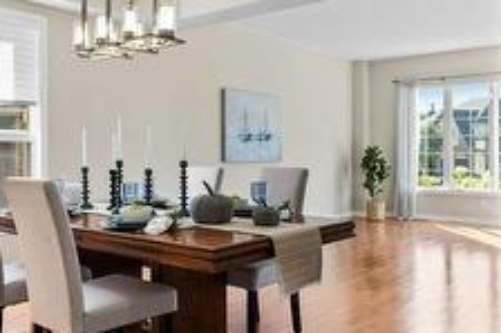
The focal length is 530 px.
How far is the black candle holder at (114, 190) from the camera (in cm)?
303.3
